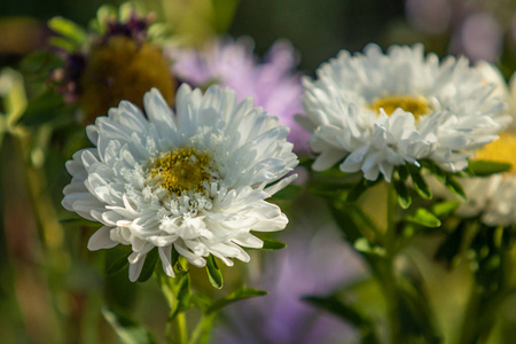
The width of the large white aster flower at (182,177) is 6.3 cm.
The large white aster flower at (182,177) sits 24.8 cm from the camera.
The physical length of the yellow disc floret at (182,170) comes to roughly 1.8 cm.
